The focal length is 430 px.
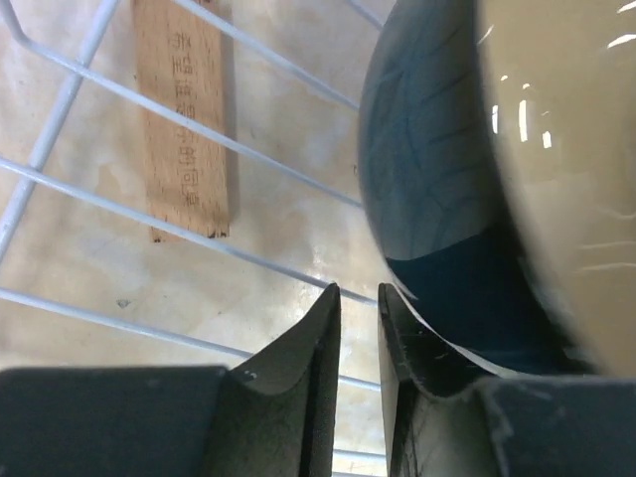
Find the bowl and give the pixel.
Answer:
(548, 179)

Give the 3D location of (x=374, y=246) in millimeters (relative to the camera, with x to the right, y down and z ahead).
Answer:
(25, 4, 187)

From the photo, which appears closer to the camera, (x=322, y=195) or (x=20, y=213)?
(x=20, y=213)

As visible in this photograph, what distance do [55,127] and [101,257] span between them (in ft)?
0.139

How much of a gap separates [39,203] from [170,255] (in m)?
0.041

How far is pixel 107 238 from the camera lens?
5.85 inches

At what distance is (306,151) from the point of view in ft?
0.553

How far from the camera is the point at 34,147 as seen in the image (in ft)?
0.449

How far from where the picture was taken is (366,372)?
0.647 ft

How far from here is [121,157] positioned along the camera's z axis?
0.477ft

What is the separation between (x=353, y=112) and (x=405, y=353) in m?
0.115

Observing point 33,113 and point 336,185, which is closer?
point 33,113

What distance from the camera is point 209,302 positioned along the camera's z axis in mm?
165

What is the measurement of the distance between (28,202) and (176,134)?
0.160ft

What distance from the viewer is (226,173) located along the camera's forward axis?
0.481 feet

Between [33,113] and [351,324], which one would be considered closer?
[33,113]

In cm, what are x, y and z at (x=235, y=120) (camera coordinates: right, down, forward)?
(-2.9, -4.2, 15.7)

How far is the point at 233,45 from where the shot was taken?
153mm
